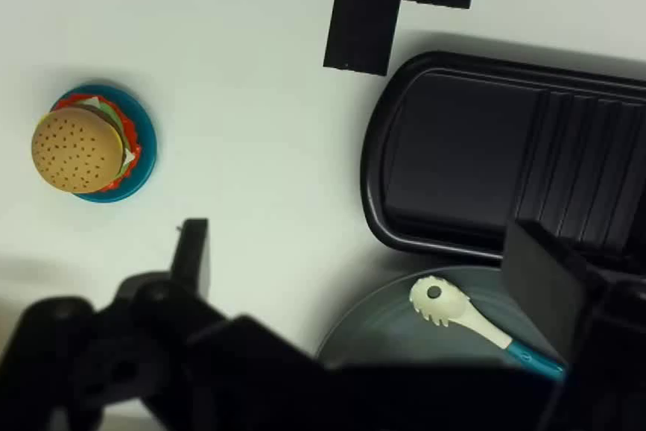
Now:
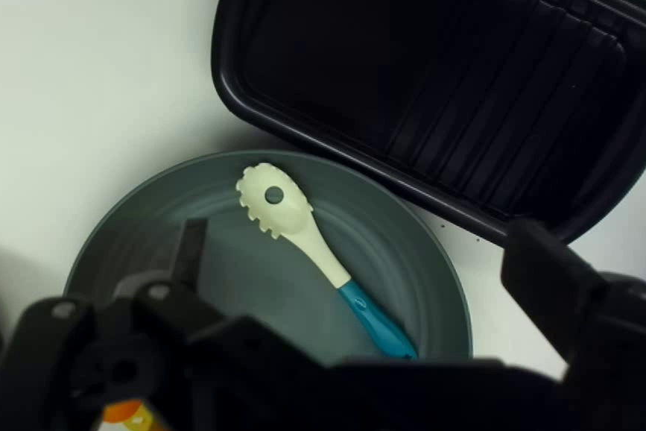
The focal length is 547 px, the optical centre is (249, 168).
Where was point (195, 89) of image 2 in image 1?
[353, 233]
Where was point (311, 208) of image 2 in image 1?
[466, 295]
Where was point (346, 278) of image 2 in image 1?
[509, 340]
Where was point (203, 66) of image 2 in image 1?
[357, 215]
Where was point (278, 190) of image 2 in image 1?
[436, 288]
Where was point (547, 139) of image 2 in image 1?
[634, 196]
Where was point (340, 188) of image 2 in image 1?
[488, 279]
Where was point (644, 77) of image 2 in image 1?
out of view
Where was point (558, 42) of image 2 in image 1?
[621, 126]
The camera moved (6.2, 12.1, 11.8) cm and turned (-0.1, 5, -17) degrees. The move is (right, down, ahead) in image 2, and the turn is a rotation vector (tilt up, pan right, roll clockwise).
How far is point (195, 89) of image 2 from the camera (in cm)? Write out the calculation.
In image 1: (353, 233)
Lens distortion: small
Without the rotation = (353, 233) rotated by (0.1, -5, 17) degrees = (282, 252)
Parallax in y = 252 - 89 = 163 px
Pixels from centre = 252 - 168 = 84 px
Depth = (focal length * move down - pixels from centre * move ahead) / parallax = (547 * 12.1 - 84 * 11.8) / 163 = (6618.7 - 991.2) / 163 = 5627.5 / 163 = 34.5 cm
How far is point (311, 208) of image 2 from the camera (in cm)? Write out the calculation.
In image 1: (466, 295)
Lens distortion: small
Without the rotation = (466, 295) rotated by (0.1, -5, 17) degrees = (368, 340)
Parallax in y = 340 - 208 = 132 px
Pixels from centre = 340 - 168 = 172 px
Depth = (focal length * move down - pixels from centre * move ahead) / parallax = (547 * 12.1 - 172 * 11.8) / 132 = (6618.7 - 2029.6) / 132 = 4589.1 / 132 = 34.8 cm
